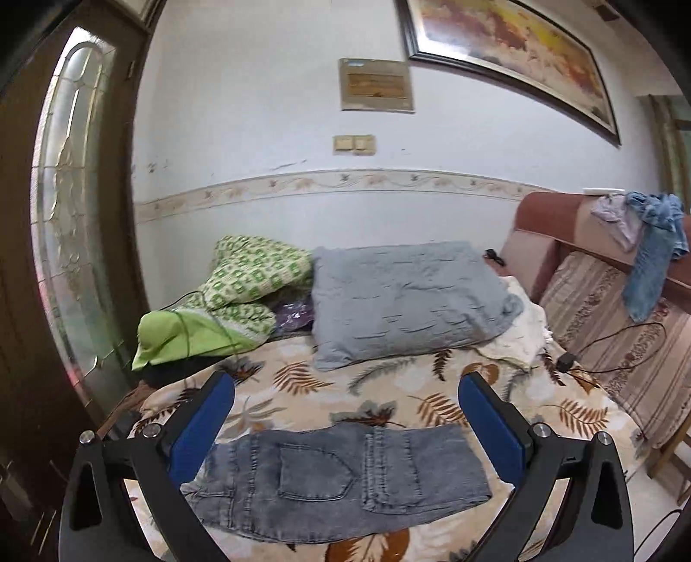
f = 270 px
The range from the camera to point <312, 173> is 1.017 m.
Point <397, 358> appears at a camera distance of 0.749 m.
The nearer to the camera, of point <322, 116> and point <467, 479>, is point <467, 479>.
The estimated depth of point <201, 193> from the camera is 0.999 m.
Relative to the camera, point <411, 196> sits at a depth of 1.074 m.
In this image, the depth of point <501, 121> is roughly 0.961 m.
